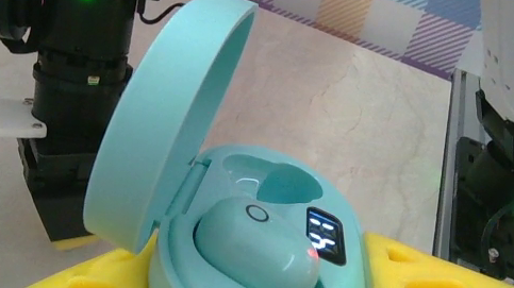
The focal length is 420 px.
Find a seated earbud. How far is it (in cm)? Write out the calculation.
Position in the image: (249, 243)
Opposite edges: (213, 207), (313, 287)
Apparent span = √((313 - 213)² + (287 - 207)²) = 128 px
Actual span ≈ 2.0 cm
Depth = focal length · actual span / apparent span = 420 · 2.0 / 128 = 6.6 cm
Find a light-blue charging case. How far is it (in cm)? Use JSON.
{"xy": [152, 180], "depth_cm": 5.8}
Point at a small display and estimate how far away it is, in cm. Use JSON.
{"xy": [325, 227], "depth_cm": 8.2}
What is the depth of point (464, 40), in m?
0.70
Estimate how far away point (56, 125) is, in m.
0.27
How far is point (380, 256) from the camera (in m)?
0.08
